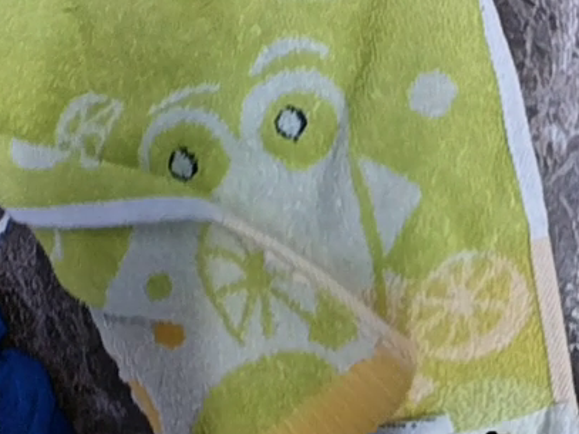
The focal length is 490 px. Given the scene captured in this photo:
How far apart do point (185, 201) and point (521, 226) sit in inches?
3.90

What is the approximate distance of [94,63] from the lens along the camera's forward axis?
159mm

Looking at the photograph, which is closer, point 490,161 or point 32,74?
point 490,161

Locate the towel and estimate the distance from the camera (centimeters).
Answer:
(241, 77), 14.9 centimeters

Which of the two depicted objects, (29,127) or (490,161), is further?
(29,127)

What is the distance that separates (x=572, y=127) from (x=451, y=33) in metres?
0.05

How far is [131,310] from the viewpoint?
15.1 cm

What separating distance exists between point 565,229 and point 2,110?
19.2cm

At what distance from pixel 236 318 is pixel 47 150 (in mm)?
78

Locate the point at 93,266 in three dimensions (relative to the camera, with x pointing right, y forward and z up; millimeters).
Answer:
(-63, 147, -16)

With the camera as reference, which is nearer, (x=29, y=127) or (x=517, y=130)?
(x=517, y=130)

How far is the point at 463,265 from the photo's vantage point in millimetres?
139

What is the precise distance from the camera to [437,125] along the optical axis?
0.447ft

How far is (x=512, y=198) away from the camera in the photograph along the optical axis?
0.13 meters

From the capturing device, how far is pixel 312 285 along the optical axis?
0.14 m

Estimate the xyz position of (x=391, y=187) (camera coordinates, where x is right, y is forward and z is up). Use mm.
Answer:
(30, 142, 9)

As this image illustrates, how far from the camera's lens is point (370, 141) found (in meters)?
0.14

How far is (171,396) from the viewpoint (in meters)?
0.15
